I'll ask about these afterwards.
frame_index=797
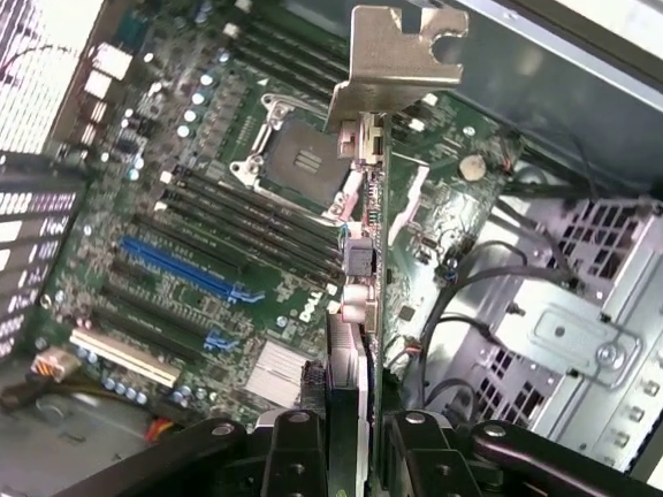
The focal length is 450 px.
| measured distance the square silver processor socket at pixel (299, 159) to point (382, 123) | 217 millimetres |
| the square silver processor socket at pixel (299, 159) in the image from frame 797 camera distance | 341 millimetres |
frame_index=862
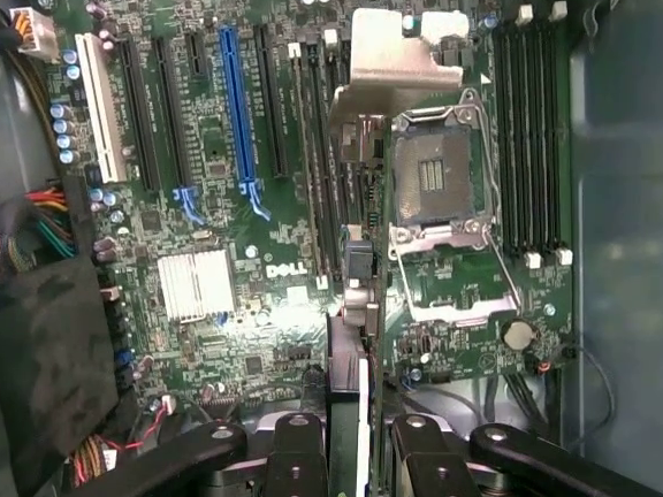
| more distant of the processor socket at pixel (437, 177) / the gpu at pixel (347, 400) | the processor socket |
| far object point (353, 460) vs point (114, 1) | point (114, 1) |
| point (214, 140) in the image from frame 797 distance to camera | 335 millimetres |
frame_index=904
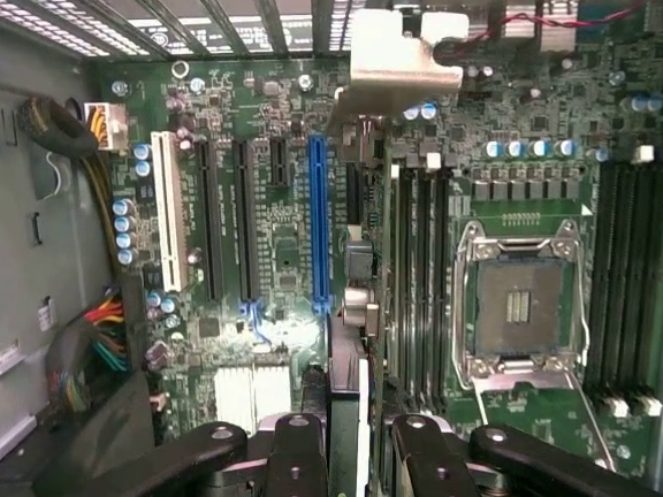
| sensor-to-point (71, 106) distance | 226 millimetres |
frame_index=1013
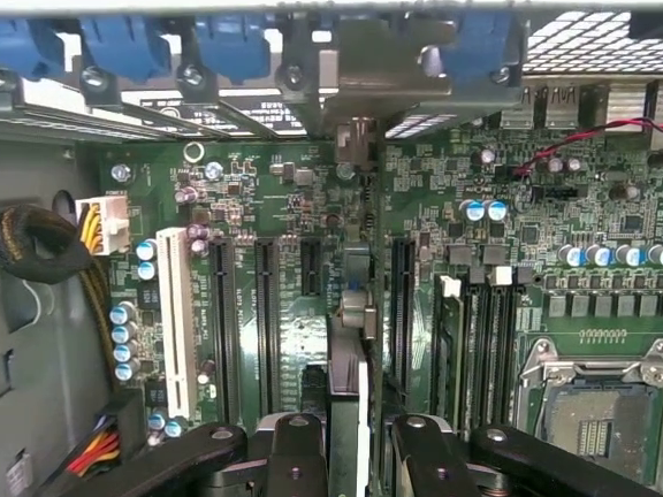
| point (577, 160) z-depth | 187 millimetres |
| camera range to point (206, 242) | 200 millimetres |
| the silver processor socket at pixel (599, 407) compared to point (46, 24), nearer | point (46, 24) |
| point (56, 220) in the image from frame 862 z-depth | 261 millimetres |
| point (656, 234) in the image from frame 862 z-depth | 225 millimetres |
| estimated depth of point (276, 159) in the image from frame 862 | 280 millimetres |
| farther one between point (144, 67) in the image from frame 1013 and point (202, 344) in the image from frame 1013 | point (202, 344) in the image from frame 1013 |
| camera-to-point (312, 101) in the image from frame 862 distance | 277 millimetres |
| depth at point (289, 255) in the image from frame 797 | 348 millimetres |
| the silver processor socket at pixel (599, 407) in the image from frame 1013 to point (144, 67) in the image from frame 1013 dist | 237 millimetres |
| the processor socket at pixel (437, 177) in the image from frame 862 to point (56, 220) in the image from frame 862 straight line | 232 millimetres |
